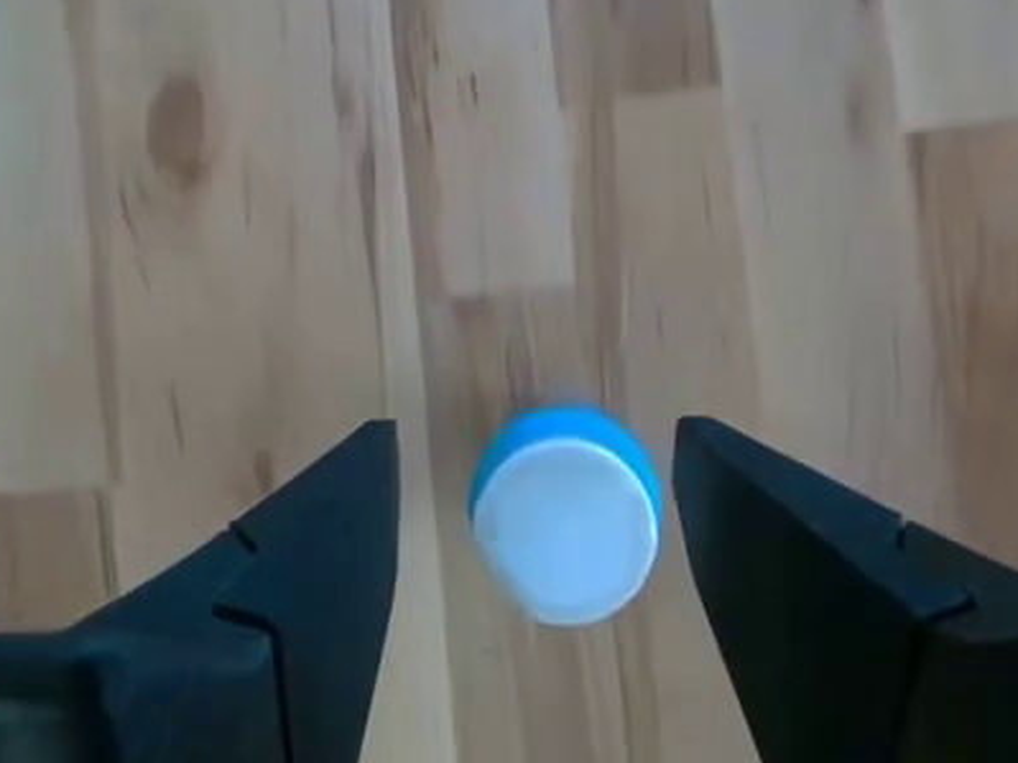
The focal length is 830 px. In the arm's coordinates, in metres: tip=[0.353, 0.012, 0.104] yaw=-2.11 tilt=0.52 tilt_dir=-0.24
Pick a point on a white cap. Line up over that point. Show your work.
White cap: pixel (565, 516)
Where the gripper would land: (556, 442)
Offset right in the image ≈ 0.001 m
Offset up in the image ≈ -0.011 m
Image right, in the arm's axes = (cos(yaw), sin(yaw)) = (cos(-2.11), sin(-2.11)) = (-0.513, -0.858)
Image up, in the arm's axes = (-sin(yaw), cos(yaw)) = (0.858, -0.513)
Move = offset right · image right + offset up · image up = 0.001 · (-0.513, -0.858) + (-0.011) · (0.858, -0.513) = (-0.010, 0.005) m
Target = tip + move = (0.353, 0.012) + (-0.010, 0.005) = (0.343, 0.017) m
Length of the move = √((-0.010)² + 0.005²) = 0.011 m
Lined up already (within 0.02 m)? 0.011 < 0.02, so yes
